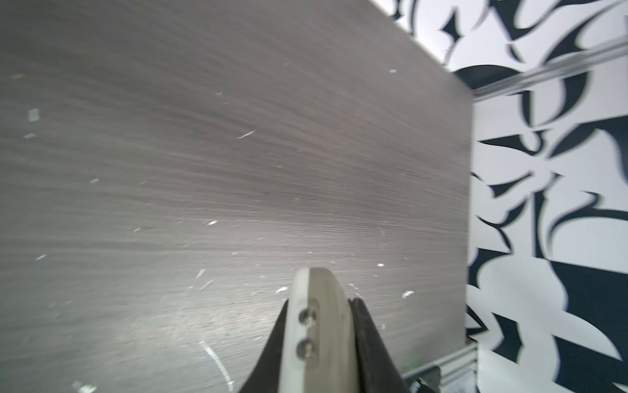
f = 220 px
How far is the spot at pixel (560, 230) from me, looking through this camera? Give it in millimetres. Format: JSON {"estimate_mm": 547}
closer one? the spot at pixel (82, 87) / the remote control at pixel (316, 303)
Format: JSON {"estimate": "remote control at pixel (316, 303)"}
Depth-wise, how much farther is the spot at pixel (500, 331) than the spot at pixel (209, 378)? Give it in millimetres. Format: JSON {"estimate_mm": 342}
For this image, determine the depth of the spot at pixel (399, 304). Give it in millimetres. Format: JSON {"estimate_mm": 468}
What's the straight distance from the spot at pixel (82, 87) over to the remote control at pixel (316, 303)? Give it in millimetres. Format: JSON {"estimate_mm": 304}
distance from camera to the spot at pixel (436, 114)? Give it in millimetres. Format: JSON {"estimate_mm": 574}
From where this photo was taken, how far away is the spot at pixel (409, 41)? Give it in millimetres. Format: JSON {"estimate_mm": 519}
